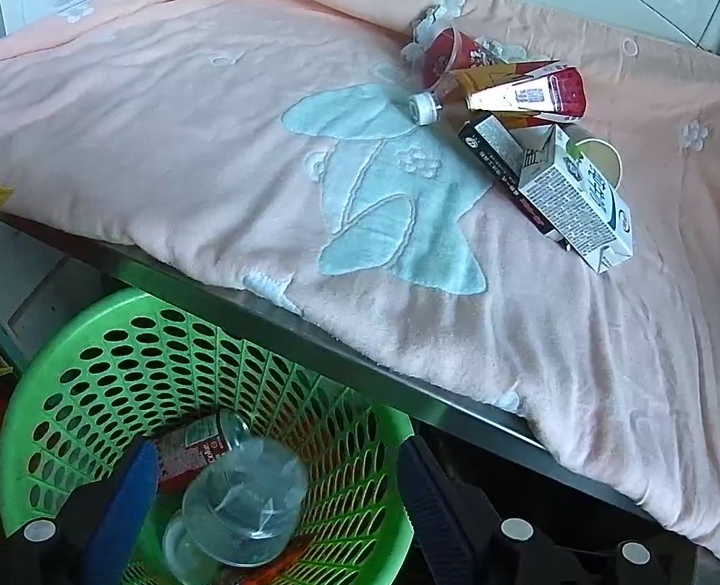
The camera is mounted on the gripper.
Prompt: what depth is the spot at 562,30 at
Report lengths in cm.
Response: About 46 cm from the camera.

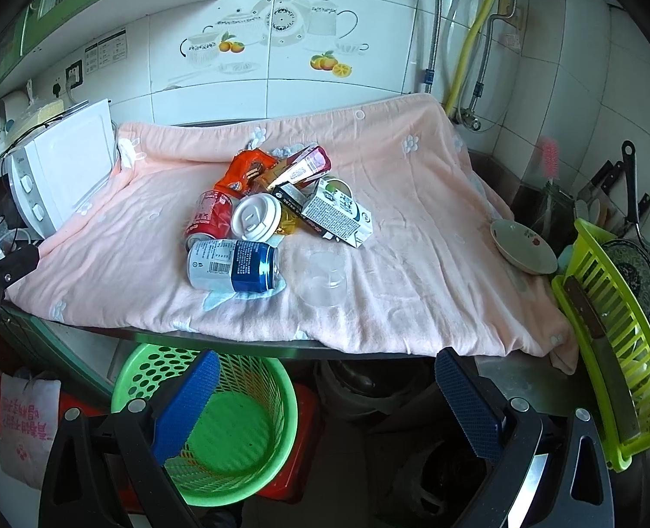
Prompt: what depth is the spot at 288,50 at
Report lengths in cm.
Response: About 47 cm from the camera.

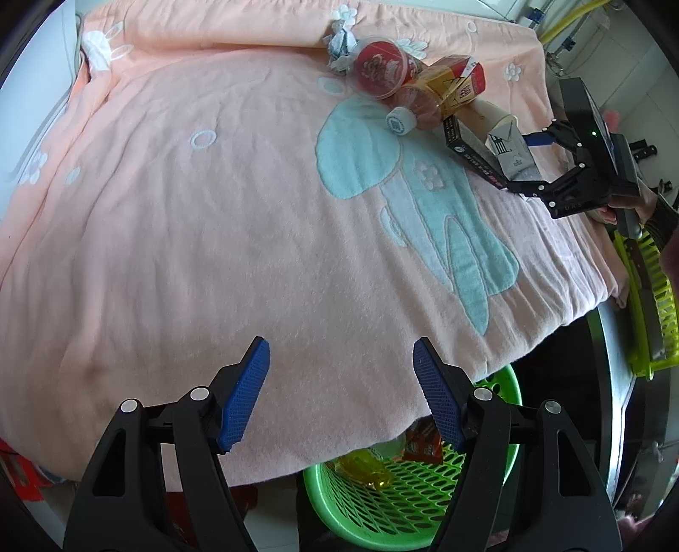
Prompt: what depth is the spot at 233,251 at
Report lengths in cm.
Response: About 16 cm from the camera.

